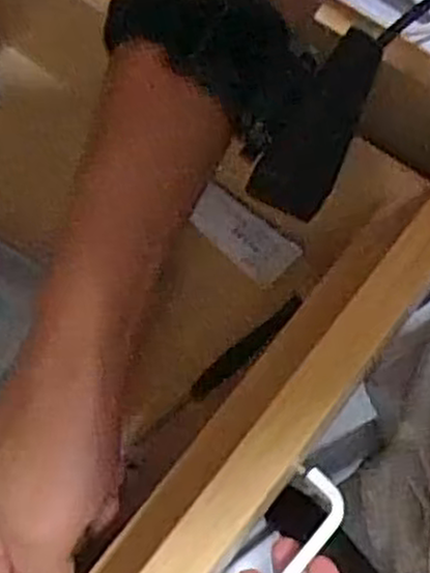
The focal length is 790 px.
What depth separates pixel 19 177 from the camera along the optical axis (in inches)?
16.27

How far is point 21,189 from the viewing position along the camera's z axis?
41.0 cm

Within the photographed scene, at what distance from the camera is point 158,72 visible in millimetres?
271

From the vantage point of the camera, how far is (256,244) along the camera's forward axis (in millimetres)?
402

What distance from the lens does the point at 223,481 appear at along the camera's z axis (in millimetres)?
241

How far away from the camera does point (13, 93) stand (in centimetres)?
44.1

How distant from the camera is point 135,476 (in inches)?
14.10

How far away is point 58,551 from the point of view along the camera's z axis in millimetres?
259

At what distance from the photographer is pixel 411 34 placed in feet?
1.549
